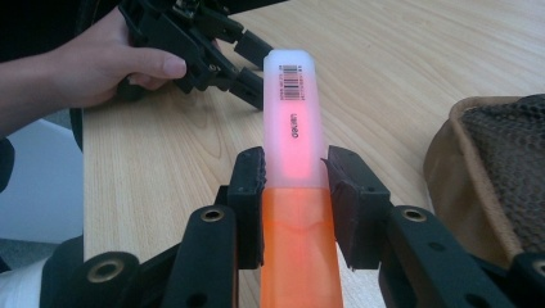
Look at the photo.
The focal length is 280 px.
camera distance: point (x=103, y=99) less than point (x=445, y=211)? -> no
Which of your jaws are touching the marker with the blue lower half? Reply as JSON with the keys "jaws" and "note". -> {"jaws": "both", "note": "The marker's lower half is orange, not blue."}
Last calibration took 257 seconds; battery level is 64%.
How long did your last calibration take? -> My last calibration took 257 seconds.
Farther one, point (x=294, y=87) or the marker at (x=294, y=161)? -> point (x=294, y=87)
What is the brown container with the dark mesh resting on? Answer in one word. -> Table
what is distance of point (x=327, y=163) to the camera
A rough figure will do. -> 9 cm
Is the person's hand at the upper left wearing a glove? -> No, the hand is bare.
